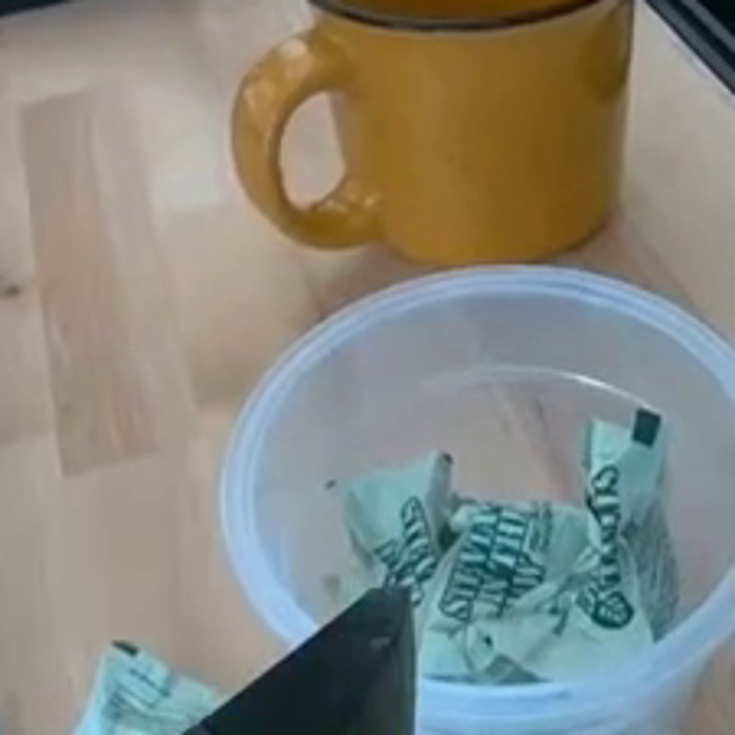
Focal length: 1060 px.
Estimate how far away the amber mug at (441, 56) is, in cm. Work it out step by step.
Real size ≈ 10.2 cm
Edge pixels: (292, 37), (625, 81)
Apparent size = √((625 − 292)² + (81 − 37)²) = 336 px
Depth = focal length × real size ÷ apparent size = 1060 × 10.2 ÷ 336 = 32.2 cm
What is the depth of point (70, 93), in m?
0.445
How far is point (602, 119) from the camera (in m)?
0.333
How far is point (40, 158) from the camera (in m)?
0.417
